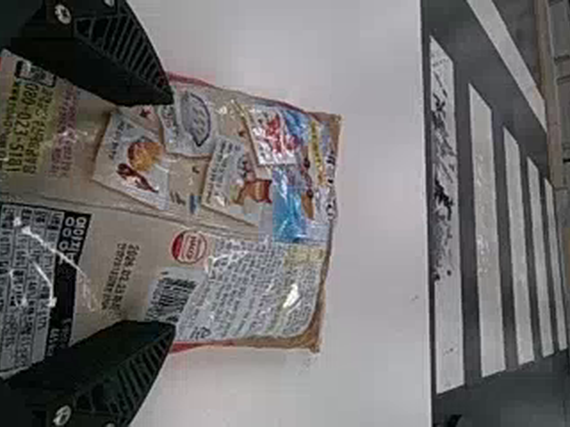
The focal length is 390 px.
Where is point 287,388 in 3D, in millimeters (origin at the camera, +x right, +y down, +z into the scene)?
(2, 126, 278)

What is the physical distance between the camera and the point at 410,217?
17.09 inches

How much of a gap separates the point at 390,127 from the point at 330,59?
112 millimetres

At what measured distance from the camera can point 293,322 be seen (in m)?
0.287

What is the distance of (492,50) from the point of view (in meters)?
3.659

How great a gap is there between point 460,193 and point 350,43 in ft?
8.226

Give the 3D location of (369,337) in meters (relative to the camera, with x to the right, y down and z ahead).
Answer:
(0.079, 0.115, 0.355)

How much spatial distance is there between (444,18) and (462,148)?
3.225ft

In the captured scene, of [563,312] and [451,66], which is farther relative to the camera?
[563,312]

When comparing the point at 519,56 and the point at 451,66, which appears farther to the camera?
the point at 519,56

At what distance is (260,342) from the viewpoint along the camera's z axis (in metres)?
0.268

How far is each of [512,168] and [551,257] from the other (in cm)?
179.1

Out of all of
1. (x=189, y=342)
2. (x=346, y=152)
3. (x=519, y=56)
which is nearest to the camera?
(x=189, y=342)

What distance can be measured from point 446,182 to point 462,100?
0.826 m

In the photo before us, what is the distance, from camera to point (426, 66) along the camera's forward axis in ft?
7.918

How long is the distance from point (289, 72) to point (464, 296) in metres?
2.540

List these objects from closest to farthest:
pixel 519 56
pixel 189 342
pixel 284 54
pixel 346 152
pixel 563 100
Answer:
pixel 189 342 < pixel 284 54 < pixel 346 152 < pixel 519 56 < pixel 563 100

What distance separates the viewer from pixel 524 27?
16.532ft

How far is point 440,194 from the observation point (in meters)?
2.369

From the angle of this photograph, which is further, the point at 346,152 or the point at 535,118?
the point at 535,118

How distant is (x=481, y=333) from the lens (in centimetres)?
262.3

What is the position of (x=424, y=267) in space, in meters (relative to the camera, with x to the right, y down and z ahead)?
(0.166, 0.064, 0.446)

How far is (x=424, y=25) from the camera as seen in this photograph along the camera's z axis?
2.467 meters
